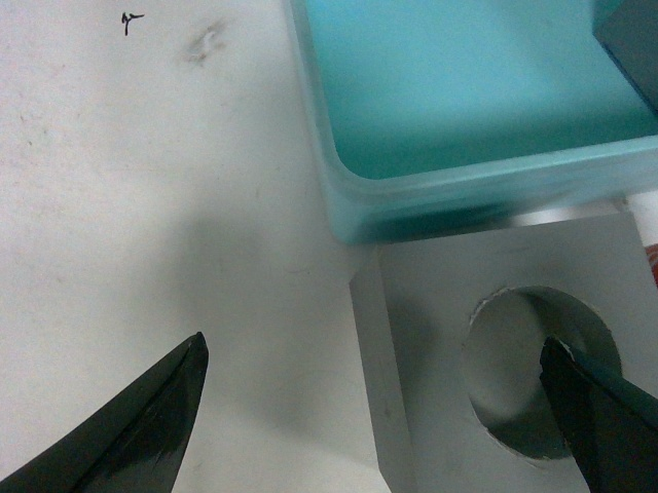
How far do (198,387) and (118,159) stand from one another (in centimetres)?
15.6

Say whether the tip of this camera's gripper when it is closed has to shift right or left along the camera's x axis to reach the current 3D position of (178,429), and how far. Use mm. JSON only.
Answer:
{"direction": "left", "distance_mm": 41}

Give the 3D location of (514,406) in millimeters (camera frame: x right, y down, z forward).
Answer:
(55, 45, 120)

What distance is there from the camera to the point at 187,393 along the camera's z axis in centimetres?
8.9

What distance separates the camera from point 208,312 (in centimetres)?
19.5

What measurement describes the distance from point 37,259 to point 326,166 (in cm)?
16.3

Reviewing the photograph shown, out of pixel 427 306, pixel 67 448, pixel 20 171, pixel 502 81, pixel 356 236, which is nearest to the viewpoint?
pixel 67 448

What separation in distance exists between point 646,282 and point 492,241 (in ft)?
0.159

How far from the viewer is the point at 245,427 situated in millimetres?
184

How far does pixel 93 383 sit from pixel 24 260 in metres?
0.069

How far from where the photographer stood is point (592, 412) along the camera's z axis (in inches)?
3.30

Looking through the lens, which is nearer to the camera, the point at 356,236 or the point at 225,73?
the point at 356,236

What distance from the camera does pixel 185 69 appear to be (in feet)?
0.730

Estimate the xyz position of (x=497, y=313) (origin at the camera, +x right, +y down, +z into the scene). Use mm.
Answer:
(52, 19, 126)

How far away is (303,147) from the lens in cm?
21.6

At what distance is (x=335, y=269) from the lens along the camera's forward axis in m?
0.203

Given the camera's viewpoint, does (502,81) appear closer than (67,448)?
No

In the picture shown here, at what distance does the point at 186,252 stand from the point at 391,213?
0.111 meters

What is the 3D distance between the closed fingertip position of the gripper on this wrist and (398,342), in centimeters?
2.1

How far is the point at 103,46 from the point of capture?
0.222 meters

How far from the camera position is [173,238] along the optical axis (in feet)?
0.660

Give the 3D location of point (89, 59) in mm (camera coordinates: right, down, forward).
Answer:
(-129, -105, 220)

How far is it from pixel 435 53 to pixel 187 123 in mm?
143

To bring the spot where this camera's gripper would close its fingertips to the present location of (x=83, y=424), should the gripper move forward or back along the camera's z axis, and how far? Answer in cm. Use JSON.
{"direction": "back", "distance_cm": 3.2}

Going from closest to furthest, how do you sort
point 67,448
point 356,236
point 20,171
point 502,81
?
point 67,448 < point 356,236 < point 20,171 < point 502,81

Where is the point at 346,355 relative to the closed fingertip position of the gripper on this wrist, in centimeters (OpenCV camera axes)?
(0.0, 2.8, 9.2)

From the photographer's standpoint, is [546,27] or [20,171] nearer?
[20,171]
